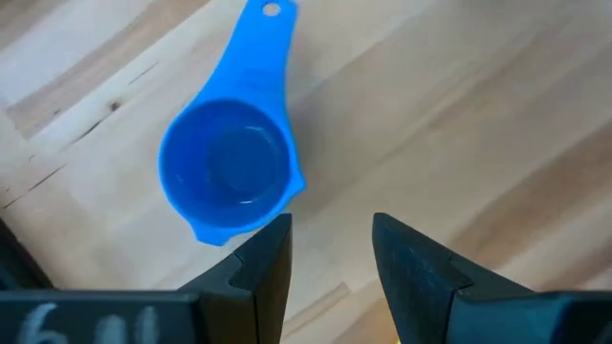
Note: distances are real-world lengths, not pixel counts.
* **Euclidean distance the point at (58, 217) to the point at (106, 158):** 2 inches
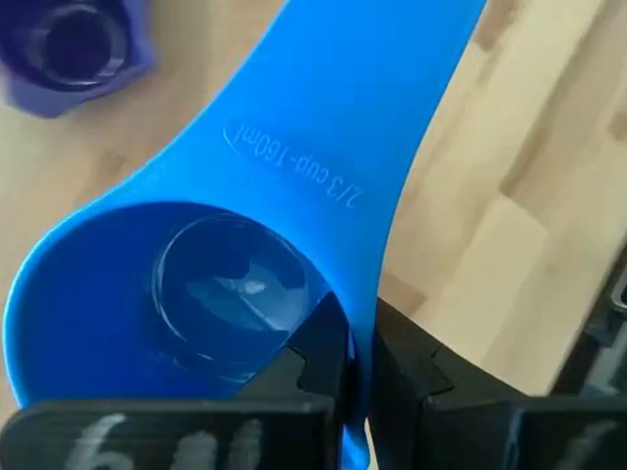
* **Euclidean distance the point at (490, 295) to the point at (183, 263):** 7 inches
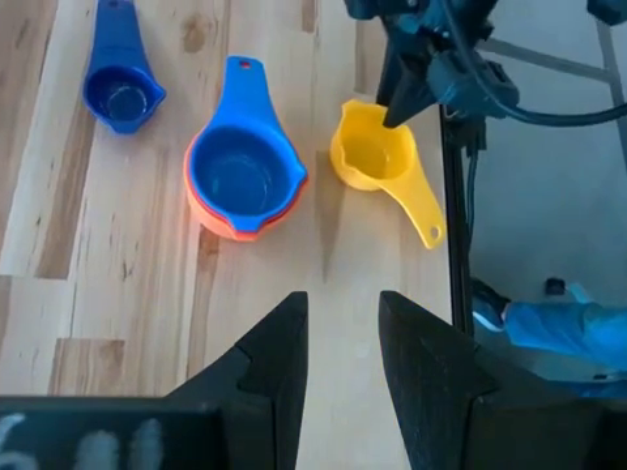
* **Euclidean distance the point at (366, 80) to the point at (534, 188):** 55 inches
